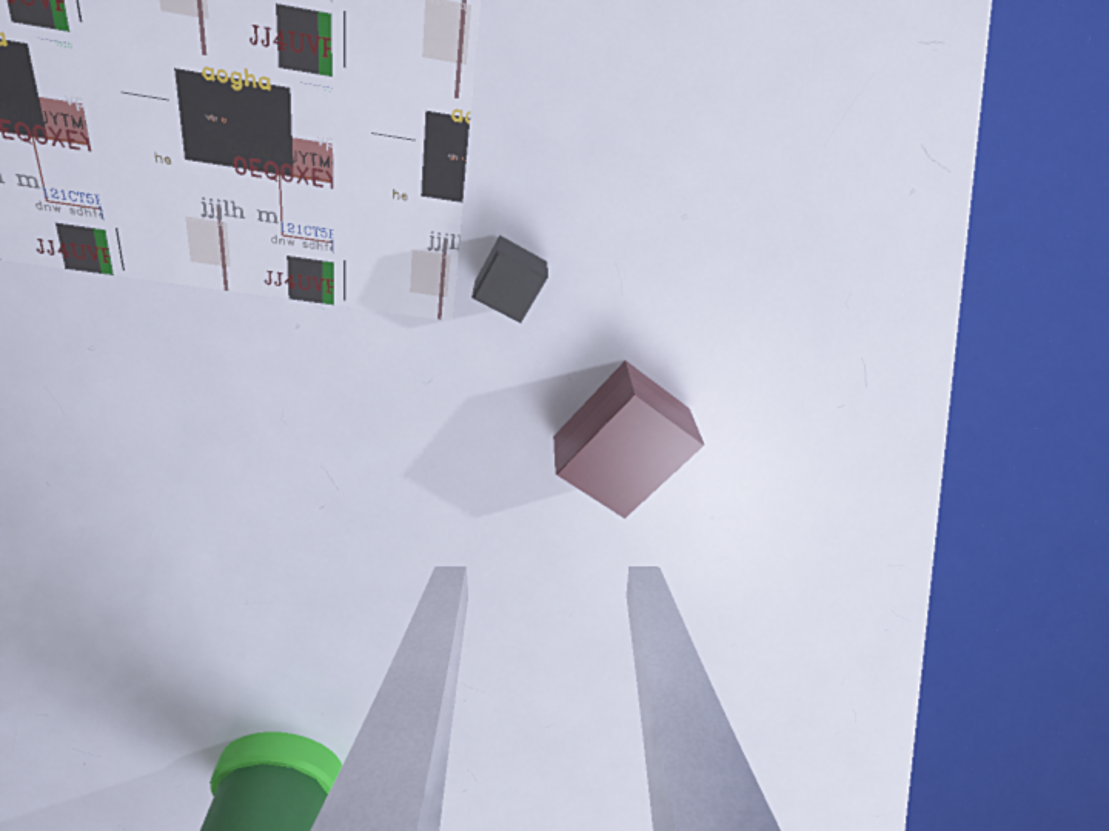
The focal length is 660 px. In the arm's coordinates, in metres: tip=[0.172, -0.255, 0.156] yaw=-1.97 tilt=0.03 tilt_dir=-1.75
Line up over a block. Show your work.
Block: pixel (510, 279)
Spot straight below the gripper: (539, 302)
Offset right in the image ≈ -0.013 m
Offset up in the image ≈ 0.020 m
Image right, in the arm's axes = (cos(yaw), sin(yaw)) = (cos(-1.97), sin(-1.97)) = (-0.389, -0.921)
Image up, in the arm's axes = (-sin(yaw), cos(yaw)) = (0.921, -0.389)
Move = offset right × image right + offset up × image up = -0.013 × (-0.389, -0.921) + 0.020 × (0.921, -0.389) = (0.023, 0.004) m
Goal = tip + move = (0.172, -0.255) + (0.023, 0.004) = (0.195, -0.251) m
Length of the move = √(0.023² + 0.004²) = 0.023 m
Already lined up (within 0.02 m)? 0.023 ≥ 0.02, so no
